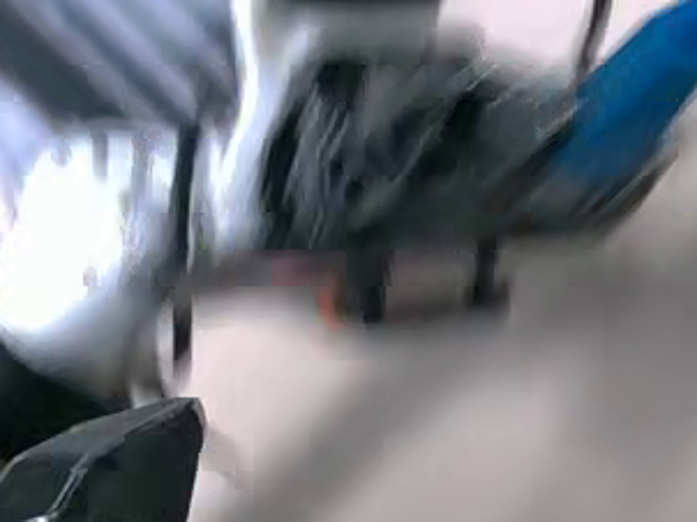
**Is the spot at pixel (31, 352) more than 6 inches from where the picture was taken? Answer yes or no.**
yes

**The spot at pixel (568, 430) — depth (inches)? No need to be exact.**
around 9 inches

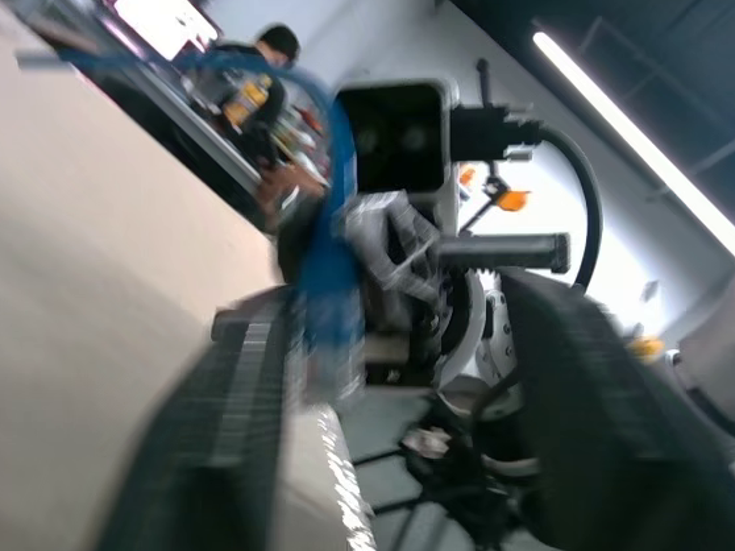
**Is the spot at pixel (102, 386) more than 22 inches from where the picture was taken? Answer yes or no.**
no

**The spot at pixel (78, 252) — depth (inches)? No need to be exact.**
around 12 inches

